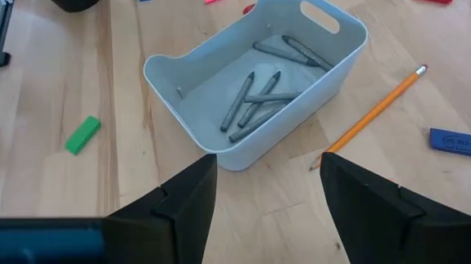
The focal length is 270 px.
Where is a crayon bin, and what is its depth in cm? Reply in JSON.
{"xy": [206, 73], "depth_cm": 33.1}
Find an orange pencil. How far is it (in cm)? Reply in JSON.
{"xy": [415, 75], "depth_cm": 30.3}
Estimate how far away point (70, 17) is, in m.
0.45
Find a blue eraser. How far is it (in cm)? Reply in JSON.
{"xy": [463, 144], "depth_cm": 26.0}
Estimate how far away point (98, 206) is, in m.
0.28
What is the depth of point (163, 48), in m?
0.38
